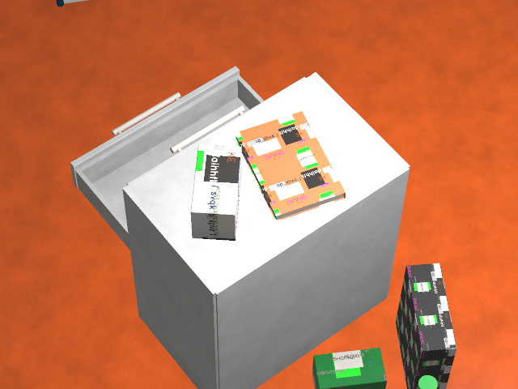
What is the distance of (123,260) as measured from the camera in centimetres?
264.3

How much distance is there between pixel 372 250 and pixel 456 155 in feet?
1.560

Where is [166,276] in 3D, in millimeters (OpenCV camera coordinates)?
(-153, 135, 2283)

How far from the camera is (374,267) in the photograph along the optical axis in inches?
96.57

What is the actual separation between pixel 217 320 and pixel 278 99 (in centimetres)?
39.8

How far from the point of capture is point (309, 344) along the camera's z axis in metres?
2.514

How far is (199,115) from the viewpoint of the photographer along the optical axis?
102.35 inches

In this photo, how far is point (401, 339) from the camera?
2514mm

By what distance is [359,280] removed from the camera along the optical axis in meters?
2.454

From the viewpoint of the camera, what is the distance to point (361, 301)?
8.303ft

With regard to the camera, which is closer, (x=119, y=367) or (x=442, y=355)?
(x=442, y=355)

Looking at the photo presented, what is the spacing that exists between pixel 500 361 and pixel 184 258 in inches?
27.65

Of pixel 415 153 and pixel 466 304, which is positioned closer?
pixel 466 304

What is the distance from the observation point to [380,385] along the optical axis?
96.15 inches

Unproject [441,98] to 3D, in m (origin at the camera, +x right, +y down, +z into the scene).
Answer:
(0.378, -0.199, 2.870)

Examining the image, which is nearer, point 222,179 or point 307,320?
point 222,179

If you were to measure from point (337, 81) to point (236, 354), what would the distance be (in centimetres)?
78.1
